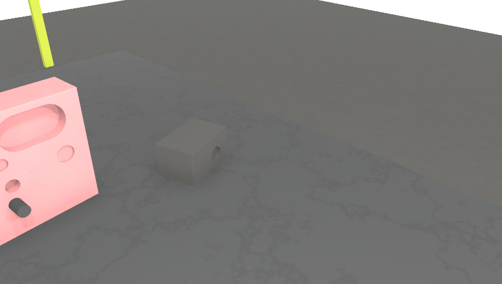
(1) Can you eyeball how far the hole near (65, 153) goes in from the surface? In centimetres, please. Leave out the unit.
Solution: 0.4
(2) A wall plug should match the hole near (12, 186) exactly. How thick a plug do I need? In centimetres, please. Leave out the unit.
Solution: 1.7
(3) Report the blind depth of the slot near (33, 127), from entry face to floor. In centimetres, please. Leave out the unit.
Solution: 1.6
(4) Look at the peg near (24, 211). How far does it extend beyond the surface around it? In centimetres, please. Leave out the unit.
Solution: 2.3
